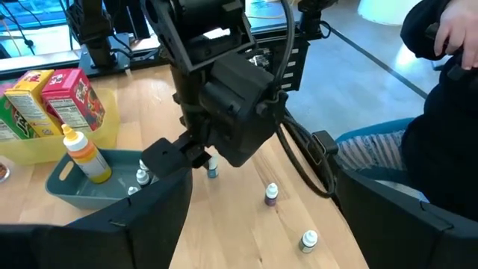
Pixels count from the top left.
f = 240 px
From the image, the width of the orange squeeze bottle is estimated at 39 mm.
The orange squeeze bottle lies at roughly 359 mm from the camera.
